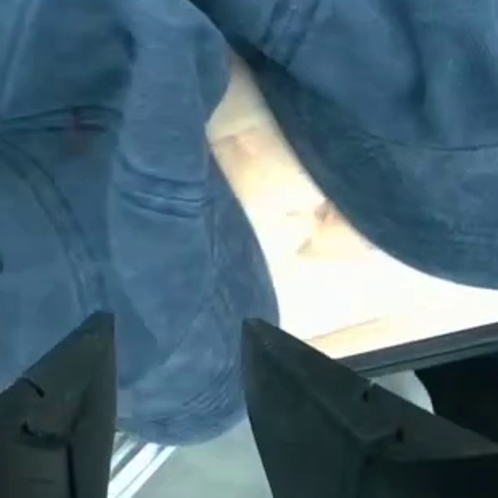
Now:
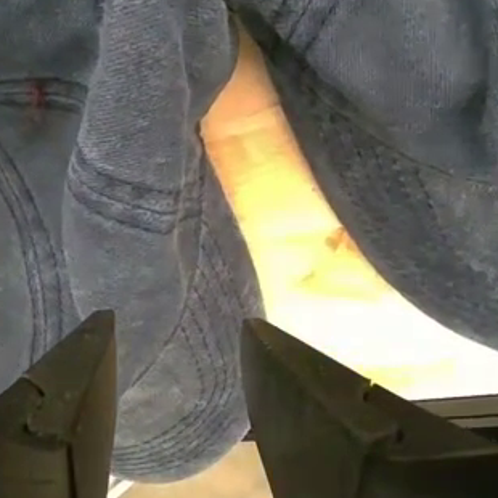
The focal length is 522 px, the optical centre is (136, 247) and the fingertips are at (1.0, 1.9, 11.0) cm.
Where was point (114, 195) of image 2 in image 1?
[154, 190]
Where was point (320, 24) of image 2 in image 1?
[296, 44]
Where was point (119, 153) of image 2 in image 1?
[158, 157]
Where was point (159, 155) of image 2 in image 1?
[188, 156]
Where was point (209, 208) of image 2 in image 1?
[219, 195]
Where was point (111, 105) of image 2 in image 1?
[148, 121]
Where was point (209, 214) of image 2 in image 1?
[219, 200]
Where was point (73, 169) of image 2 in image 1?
[118, 174]
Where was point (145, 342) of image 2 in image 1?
[182, 312]
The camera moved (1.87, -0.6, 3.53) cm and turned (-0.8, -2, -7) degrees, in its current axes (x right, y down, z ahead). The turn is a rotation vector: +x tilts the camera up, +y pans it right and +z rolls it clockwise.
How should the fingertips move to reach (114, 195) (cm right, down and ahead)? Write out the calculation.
Same point in image 1: (154, 190)
Lens distortion: small
Corrected for the turn = (154, 190) rotated by (0.8, 2, 7) degrees = (180, 186)
Disparity in x = 180 - 114 = 66 px
Pixels from centre = 180 - 136 = 44 px
Depth = (focal length × move right - pixels from centre × move ahead) / disparity = (522 × 1.87 - 44 × 3.53) / 66 = (976.14 - 155.32) / 66 = 820.82 / 66 = 12.4 cm
Right of the camera = (x - centre x) × depth / focal length = (114 - 136) × 12.4 / 522 = -0.5 cm
Down from the camera = (y - centre y) × depth / focal length = (195 - 247) × 12.4 / 522 = -1.2 cm
From the fingertips = (right, down, depth) - fingertips = (-0.5, -1.2, 12.4) - (1.0, 1.9, 11.0) = (-1.5, -3.1, 1.4) cm
If I closed now, would that point be between the fingertips? no
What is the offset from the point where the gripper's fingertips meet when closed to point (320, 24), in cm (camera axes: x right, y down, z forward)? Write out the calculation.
Same point in image 1: (296, 44)
Lens distortion: small
Corrected for the turn = (296, 44) rotated by (0.8, 2, 7) degrees = (342, 56)
Disparity in y = 56 - 24 = 32 px
Pixels from centre = 56 - 247 = -191 px
Depth = (focal length × move down - pixels from centre × move ahead) / disparity = (522 × (-0.6) - (-191) × 3.53) / 32 = (-313.2 - (-674.23)) / 32 = 361.03 / 32 = 11.3 cm
Right of the camera = (x - centre x) × depth / focal length = (320 - 136) × 11.3 / 522 = 4.0 cm
Down from the camera = (y - centre y) × depth / focal length = (24 - 247) × 11.3 / 522 = -4.8 cm
From the fingertips = (right, down, depth) - fingertips = (4.0, -4.8, 11.3) - (1.0, 1.9, 11.0) = (3.0, -6.7, 0.3) cm
If I closed now, would that point be between the fingertips? no
